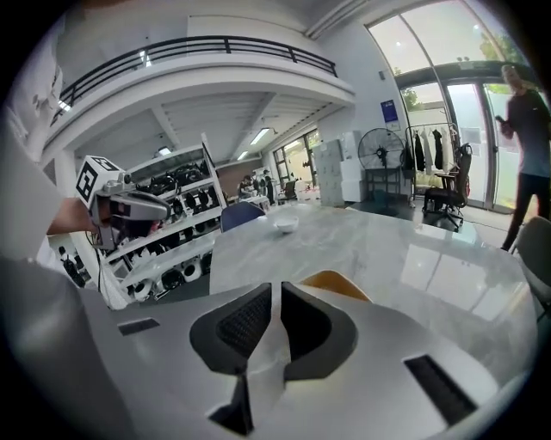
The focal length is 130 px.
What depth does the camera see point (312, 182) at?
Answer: 4.77 m.
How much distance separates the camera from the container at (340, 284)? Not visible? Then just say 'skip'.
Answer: 0.23 m.
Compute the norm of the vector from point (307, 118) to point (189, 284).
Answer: 4.89 m.
